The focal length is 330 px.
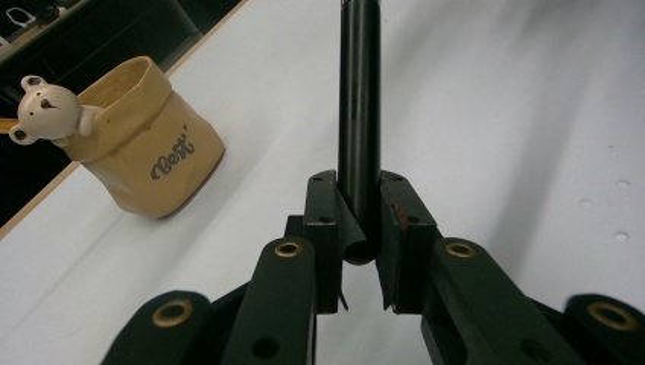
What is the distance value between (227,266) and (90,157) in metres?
0.10

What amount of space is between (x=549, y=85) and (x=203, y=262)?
20.6cm

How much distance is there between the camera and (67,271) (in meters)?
0.24

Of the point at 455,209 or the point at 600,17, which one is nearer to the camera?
the point at 455,209

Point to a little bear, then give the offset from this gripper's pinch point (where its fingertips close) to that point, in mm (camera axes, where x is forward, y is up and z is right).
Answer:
(47, 111), offset (46, 42, -144)

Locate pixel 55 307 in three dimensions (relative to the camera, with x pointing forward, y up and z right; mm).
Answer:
(219, -83, -179)

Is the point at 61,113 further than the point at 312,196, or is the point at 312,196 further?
the point at 61,113

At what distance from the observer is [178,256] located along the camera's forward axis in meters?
0.20

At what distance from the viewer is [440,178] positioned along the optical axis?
0.515ft

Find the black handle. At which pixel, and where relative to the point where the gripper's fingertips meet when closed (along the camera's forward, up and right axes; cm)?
(361, 114), offset (-1.5, 2.8, 0.2)

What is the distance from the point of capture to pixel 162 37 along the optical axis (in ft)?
5.12

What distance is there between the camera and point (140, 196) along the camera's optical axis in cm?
20.7

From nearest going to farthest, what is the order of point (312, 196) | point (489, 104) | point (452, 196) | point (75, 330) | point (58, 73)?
1. point (312, 196)
2. point (452, 196)
3. point (489, 104)
4. point (75, 330)
5. point (58, 73)

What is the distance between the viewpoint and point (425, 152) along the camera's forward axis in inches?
6.69

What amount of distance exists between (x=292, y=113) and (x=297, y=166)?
5.7 centimetres

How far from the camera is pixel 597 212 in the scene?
0.395 feet

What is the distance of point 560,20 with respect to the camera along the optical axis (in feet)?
0.62

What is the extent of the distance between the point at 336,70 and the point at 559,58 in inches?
5.60

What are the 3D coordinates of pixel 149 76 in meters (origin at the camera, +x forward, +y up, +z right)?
(0.194, 0.063, -0.102)
